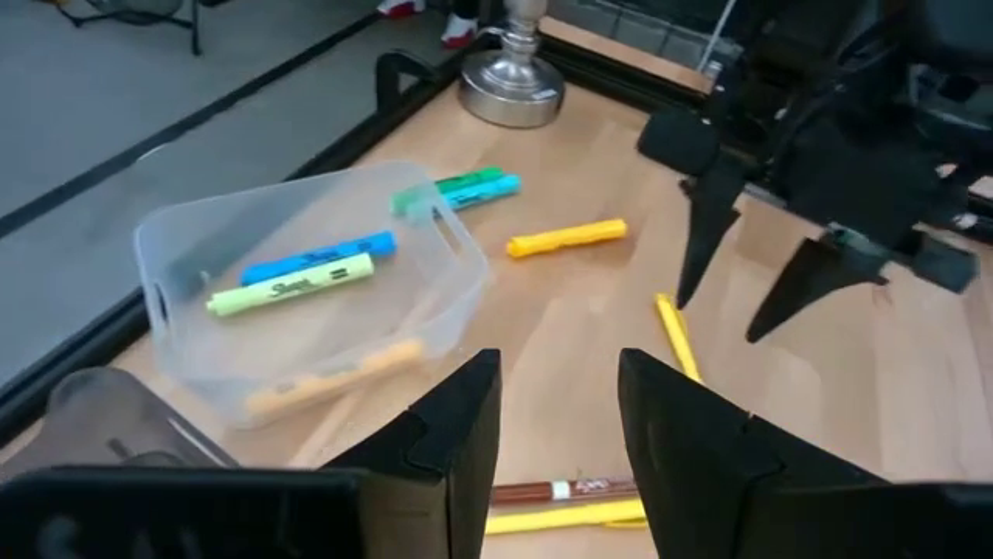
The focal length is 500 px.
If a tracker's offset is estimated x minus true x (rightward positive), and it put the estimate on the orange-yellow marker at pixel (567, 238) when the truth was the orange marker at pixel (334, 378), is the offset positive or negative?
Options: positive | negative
positive
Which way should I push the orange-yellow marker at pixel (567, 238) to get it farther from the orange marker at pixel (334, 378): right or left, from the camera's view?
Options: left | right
right
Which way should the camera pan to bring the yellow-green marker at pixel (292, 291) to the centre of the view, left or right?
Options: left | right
left
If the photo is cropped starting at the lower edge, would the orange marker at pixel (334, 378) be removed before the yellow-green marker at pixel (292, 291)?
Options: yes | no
yes
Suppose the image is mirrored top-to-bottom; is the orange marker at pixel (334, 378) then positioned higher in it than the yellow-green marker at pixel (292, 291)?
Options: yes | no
yes
